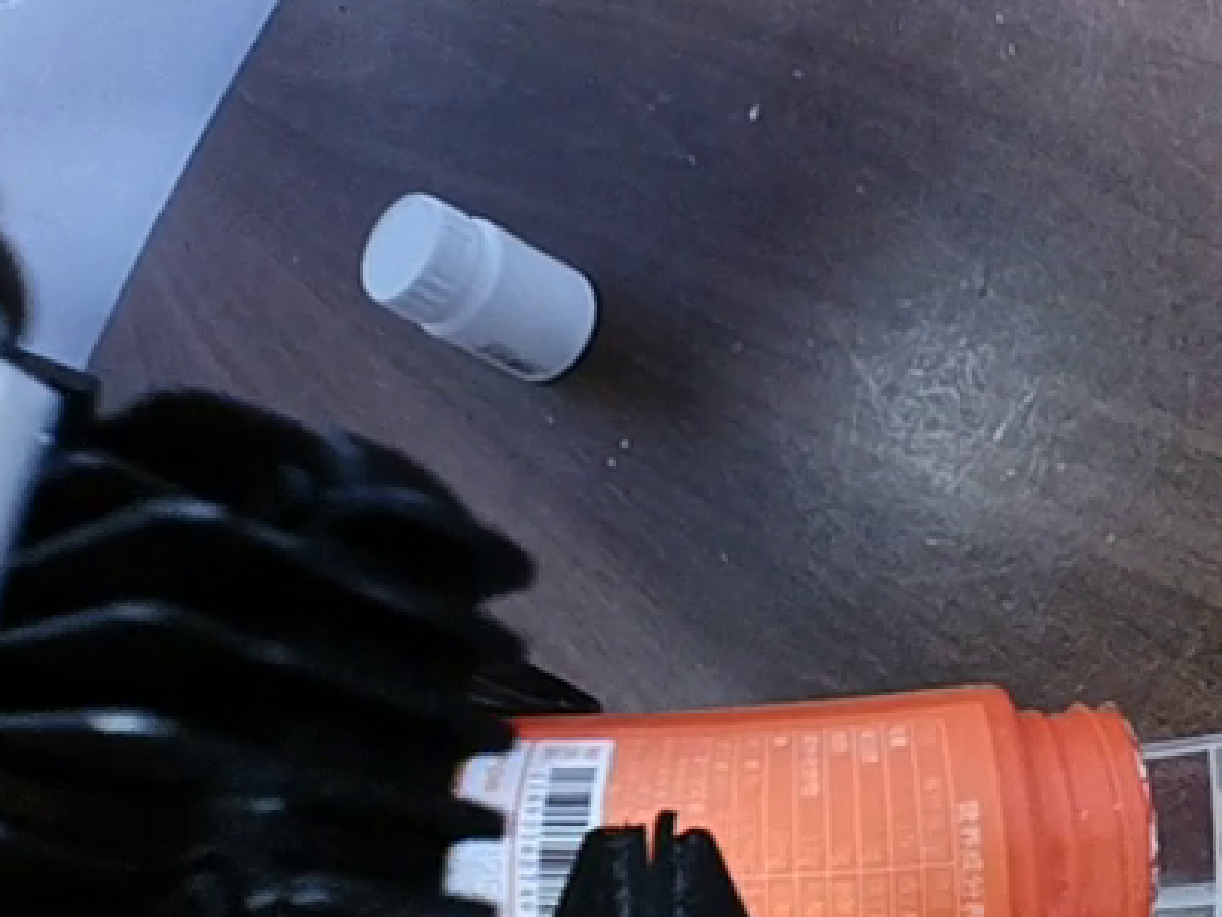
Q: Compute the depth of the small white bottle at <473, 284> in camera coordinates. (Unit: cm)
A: around 25 centimeters
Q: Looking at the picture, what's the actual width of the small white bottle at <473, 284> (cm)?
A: around 3 centimeters
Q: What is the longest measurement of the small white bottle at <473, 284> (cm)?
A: around 7 centimeters
